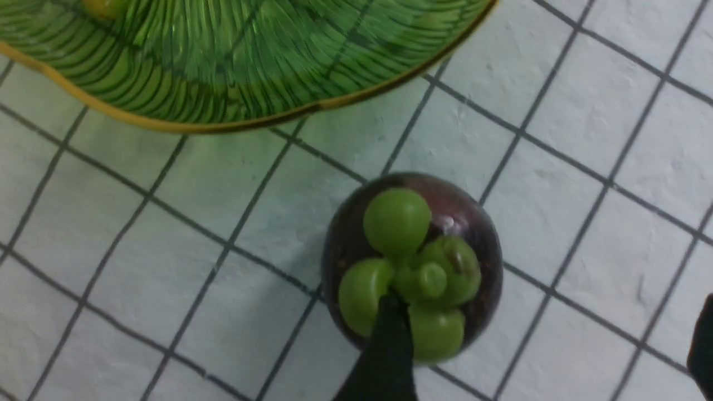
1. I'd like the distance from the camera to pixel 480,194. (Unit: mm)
204 millimeters from the camera.
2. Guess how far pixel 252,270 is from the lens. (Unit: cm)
I'd say 21 centimeters.
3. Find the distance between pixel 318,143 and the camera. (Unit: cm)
Looks like 21 centimeters.
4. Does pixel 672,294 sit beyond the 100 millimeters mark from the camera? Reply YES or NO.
YES.
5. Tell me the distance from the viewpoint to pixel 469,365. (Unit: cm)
20 centimeters.
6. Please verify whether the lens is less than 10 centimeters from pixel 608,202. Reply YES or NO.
NO.
